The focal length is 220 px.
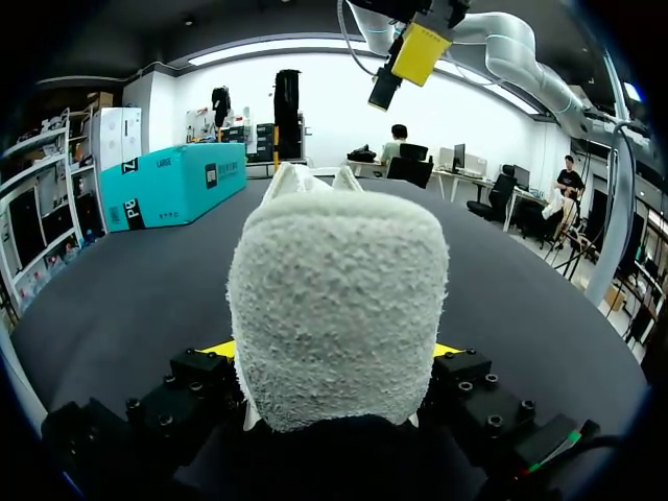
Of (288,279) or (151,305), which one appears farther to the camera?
(151,305)

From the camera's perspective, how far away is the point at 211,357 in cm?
6.7

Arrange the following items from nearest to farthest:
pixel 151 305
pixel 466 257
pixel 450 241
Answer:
1. pixel 151 305
2. pixel 466 257
3. pixel 450 241

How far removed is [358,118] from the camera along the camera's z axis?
265.5 cm

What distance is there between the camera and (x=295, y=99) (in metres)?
1.827

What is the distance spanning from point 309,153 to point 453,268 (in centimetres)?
298.6

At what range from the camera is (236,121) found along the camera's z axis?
255.0cm

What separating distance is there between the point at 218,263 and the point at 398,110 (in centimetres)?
338.8

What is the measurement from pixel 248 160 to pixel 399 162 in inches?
73.75

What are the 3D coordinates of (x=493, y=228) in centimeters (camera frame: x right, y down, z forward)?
(39.4, -6.8, 43.3)

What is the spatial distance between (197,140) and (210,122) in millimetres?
337

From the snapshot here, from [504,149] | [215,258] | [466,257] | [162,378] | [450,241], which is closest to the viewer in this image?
[162,378]

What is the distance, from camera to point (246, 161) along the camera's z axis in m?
2.524

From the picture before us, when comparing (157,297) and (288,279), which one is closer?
(288,279)

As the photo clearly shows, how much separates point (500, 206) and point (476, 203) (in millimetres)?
376

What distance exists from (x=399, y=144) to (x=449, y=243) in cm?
218.4

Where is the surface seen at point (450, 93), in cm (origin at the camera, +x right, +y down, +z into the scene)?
(190.9, -262.8, 245.4)

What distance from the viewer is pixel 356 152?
2.535m

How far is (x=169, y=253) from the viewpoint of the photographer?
259 millimetres

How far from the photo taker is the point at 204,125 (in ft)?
8.276

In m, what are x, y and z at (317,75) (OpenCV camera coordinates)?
(-0.202, -2.532, 2.330)

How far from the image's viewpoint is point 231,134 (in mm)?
2263
